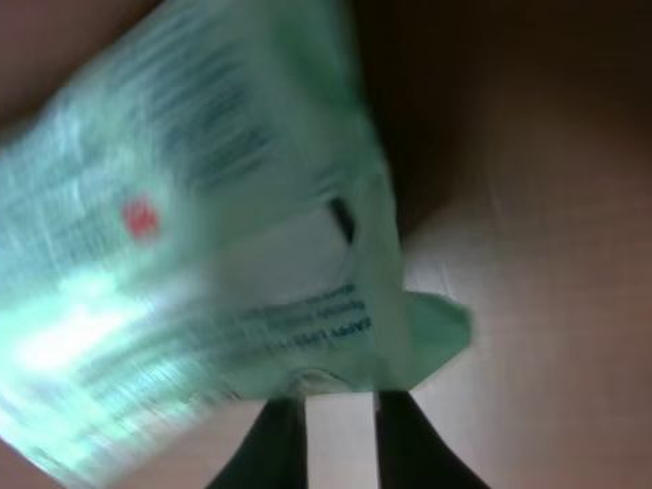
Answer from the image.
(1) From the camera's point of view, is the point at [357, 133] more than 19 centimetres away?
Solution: No.
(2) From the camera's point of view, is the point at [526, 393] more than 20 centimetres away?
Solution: No.
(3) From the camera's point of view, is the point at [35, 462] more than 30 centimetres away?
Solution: No.
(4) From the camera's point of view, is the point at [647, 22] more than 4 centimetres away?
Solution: Yes.
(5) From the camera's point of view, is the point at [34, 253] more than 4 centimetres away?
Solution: Yes.
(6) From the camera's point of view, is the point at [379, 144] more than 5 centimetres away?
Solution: Yes.
